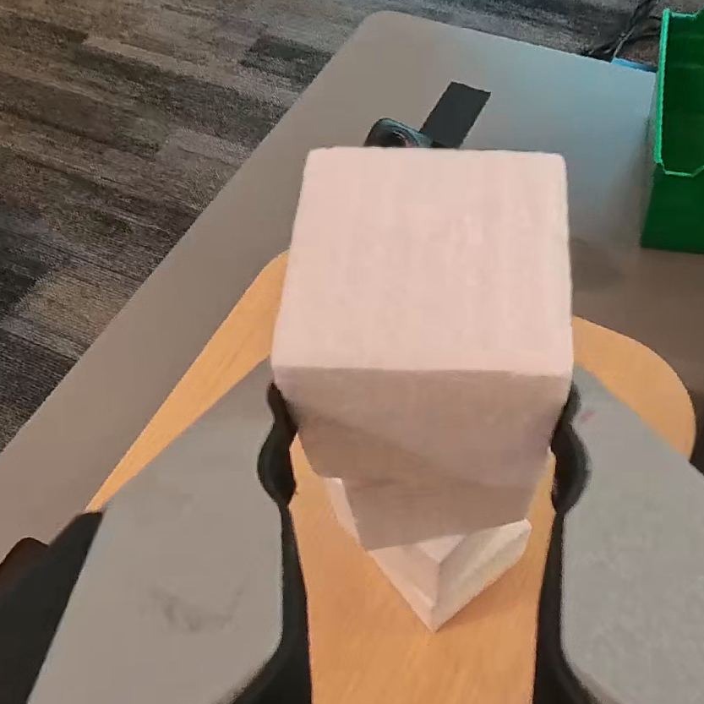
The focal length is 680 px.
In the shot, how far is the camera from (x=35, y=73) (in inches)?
89.31

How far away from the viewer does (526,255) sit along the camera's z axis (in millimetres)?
118

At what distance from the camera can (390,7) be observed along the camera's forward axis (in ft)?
7.463

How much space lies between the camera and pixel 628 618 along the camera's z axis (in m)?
0.071

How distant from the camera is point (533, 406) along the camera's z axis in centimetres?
11.5

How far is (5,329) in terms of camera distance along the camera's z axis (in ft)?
5.595

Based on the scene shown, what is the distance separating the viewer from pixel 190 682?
6.9 cm
